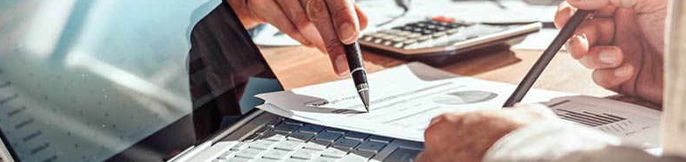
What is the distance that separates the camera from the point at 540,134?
1.54ft

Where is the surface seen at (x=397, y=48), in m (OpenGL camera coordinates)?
(0.06, 0.04, -0.96)

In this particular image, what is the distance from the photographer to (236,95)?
0.71m

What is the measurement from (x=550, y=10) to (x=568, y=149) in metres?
0.77

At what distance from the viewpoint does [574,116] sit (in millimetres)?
738

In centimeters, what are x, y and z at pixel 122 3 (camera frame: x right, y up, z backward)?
(-17, 6, -65)

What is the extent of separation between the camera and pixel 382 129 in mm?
657

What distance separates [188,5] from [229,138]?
138mm

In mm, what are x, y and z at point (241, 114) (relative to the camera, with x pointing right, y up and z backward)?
(-81, -27, -695)

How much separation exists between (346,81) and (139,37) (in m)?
0.24

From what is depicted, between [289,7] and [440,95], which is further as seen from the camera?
[289,7]

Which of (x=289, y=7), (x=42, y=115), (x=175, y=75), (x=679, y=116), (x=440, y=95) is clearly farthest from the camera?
(x=289, y=7)

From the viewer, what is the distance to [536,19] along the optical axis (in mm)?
1128

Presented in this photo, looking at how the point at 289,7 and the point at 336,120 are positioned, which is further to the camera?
the point at 289,7

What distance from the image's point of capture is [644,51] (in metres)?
0.86

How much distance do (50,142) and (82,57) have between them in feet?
0.26

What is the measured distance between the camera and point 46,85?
556 mm

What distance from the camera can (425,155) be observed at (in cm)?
55

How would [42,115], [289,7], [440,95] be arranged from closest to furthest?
[42,115], [440,95], [289,7]

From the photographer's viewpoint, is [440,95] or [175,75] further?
[440,95]

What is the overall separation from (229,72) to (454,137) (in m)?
0.25

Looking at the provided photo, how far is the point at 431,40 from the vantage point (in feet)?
3.16

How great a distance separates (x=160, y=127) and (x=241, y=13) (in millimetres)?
439
